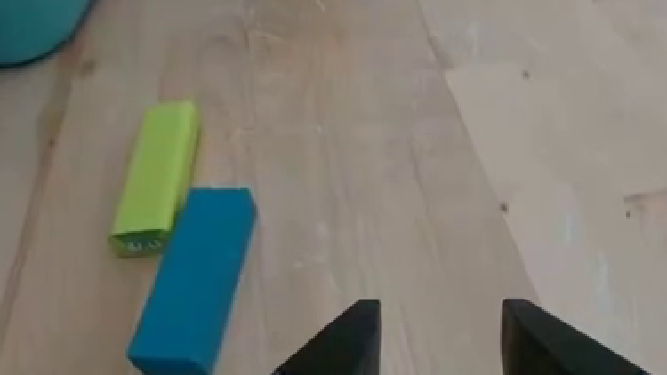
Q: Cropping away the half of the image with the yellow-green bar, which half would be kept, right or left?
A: Right.
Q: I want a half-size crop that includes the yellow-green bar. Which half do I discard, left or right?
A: Right.
